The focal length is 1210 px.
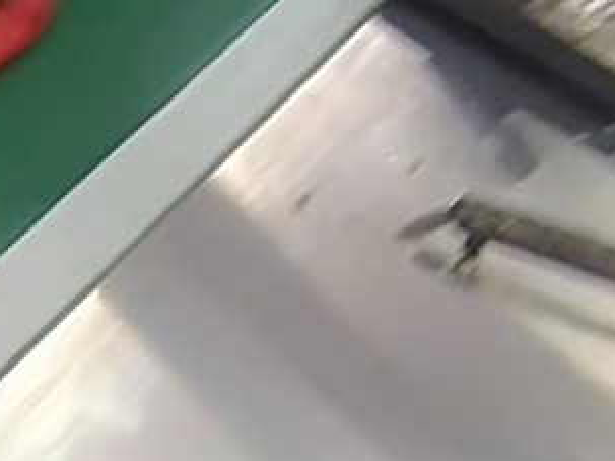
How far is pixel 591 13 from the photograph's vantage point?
0.496 m

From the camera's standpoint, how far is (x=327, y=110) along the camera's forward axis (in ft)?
1.650

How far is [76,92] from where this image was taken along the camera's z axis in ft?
3.257

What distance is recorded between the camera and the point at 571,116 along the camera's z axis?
19.63 inches

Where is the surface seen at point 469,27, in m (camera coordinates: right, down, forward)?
(0.069, -0.086, 0.510)

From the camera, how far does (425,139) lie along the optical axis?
493mm

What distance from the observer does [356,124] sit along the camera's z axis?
49.7 centimetres

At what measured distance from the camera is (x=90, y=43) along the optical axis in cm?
97.6

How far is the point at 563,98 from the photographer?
49.6cm

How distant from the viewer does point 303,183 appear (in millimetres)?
503
